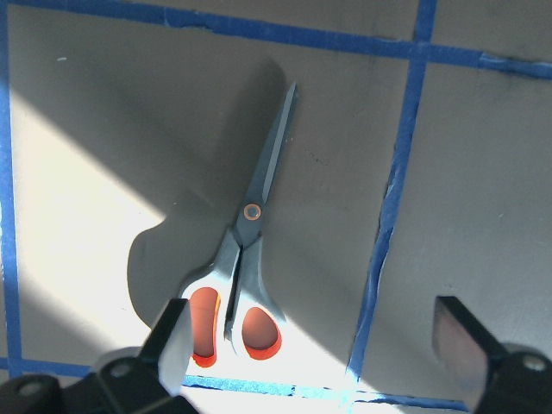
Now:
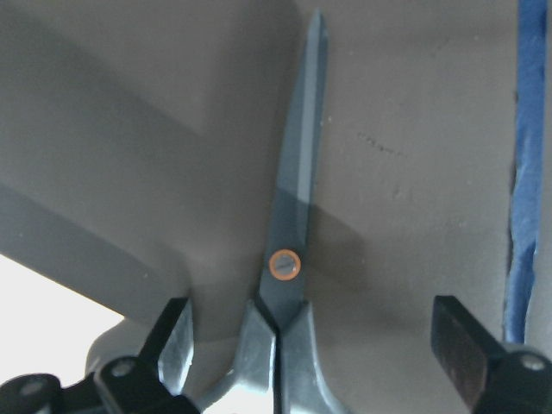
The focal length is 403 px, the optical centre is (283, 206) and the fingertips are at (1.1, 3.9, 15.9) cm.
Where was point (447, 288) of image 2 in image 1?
[340, 242]
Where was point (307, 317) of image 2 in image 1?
[259, 242]
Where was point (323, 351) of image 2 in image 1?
[264, 265]
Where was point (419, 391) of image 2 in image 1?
[314, 298]
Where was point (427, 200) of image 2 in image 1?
[337, 193]
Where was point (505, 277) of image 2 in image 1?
[373, 244]
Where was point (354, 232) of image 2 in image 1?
[294, 202]
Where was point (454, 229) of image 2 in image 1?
[349, 212]
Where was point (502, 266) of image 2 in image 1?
[372, 237]
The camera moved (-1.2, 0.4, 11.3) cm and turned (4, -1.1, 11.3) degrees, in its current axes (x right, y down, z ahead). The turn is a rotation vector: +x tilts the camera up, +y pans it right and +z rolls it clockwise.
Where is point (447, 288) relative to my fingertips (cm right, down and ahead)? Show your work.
In image 1: (340, 242)
Lens distortion: small
Corrected for the turn = (340, 242) rotated by (-4, 1.1, -11.3) degrees = (357, 258)
Parallax in x = 357 − 447 = -90 px
Pixels from centre = 357 − 283 = 74 px
Depth = (focal length × move right − pixels from centre × move ahead) / parallax = (403 × (-1.2) − 74 × 11.3) / (-90) = (-483.6 − 836.2) / (-90) = -1319.8 / (-90) = 14.7 cm
Right of the camera = (x − centre x) × depth / focal length = (447 − 283) × 14.7 / 403 = 6.0 cm
Down from the camera = (y − centre y) × depth / focal length = (288 − 206) × 14.7 / 403 = 3.0 cm
From the fingertips = (right, down, depth) − fingertips = (6.0, 3.0, 14.7) − (1.1, 3.9, 15.9) = (4.9, -0.9, -1.2) cm
Between the fingers? maybe
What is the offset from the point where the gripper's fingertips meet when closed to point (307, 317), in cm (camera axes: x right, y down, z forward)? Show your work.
In image 1: (259, 242)
Lens distortion: small
Corrected for the turn = (259, 242) rotated by (-4, 1.1, -11.3) degrees = (277, 274)
Parallax in y = 274 − 317 = -43 px
Pixels from centre = 274 − 206 = 68 px
Depth = (focal length × move down − pixels from centre × move ahead) / parallax = (403 × 0.4 − 68 × 11.3) / (-43) = (161.2 − 768.4) / (-43) = -607.2 / (-43) = 14.1 cm
Right of the camera = (x − centre x) × depth / focal length = (307 − 283) × 14.1 / 403 = 0.8 cm
Down from the camera = (y − centre y) × depth / focal length = (317 − 206) × 14.1 / 403 = 3.9 cm
From the fingertips = (right, down, depth) − fingertips = (0.8, 3.9, 14.1) − (1.1, 3.9, 15.9) = (-0.3, 0.0, -1.8) cm
Between the fingers? yes
